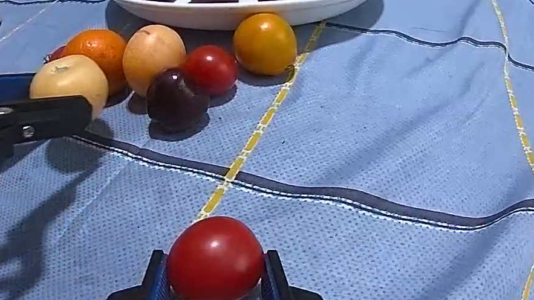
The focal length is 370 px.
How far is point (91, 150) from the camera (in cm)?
20.0
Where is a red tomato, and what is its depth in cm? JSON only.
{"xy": [216, 260], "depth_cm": 11.0}
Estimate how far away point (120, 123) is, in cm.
21.2
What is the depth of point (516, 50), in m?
0.215
